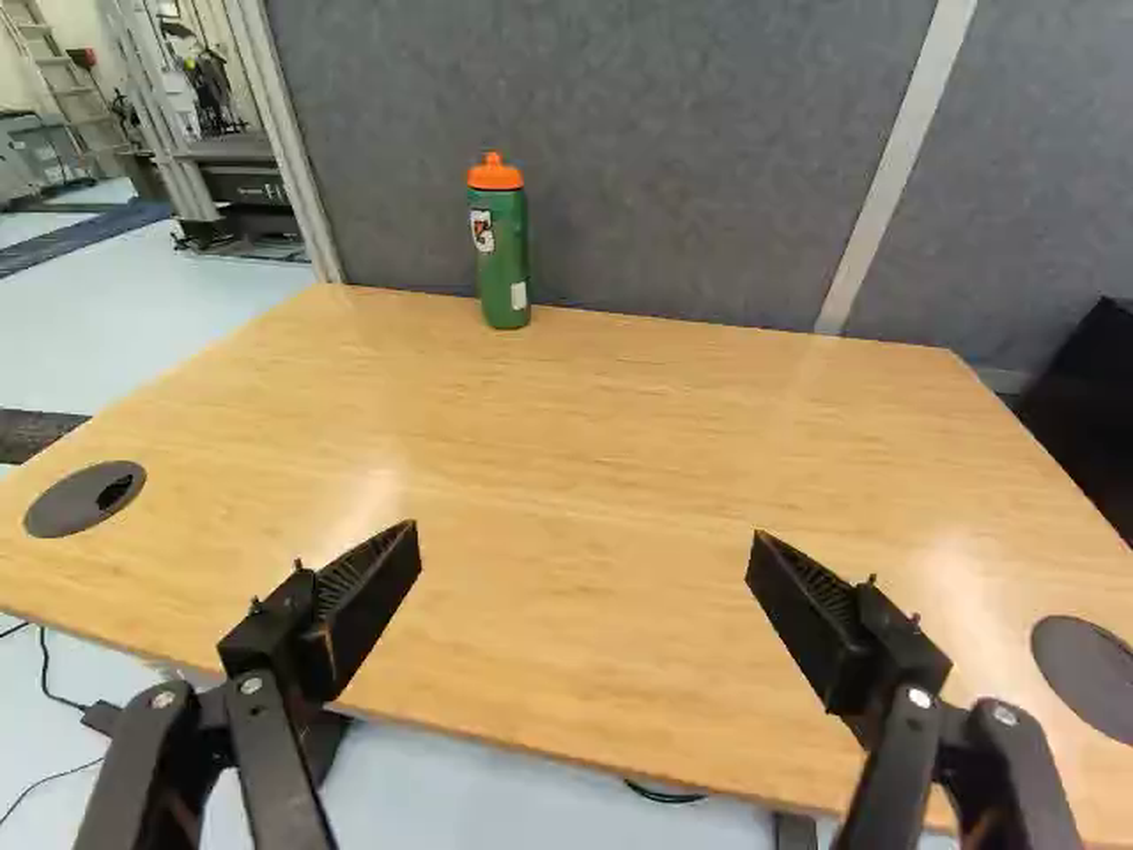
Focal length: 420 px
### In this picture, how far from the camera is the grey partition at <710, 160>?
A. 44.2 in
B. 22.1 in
B. 22.1 in

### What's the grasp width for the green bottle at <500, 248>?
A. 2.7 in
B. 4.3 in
A. 2.7 in

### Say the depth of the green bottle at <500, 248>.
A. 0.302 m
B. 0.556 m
B. 0.556 m

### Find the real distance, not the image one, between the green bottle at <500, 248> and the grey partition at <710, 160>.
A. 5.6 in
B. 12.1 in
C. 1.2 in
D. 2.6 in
B. 12.1 in

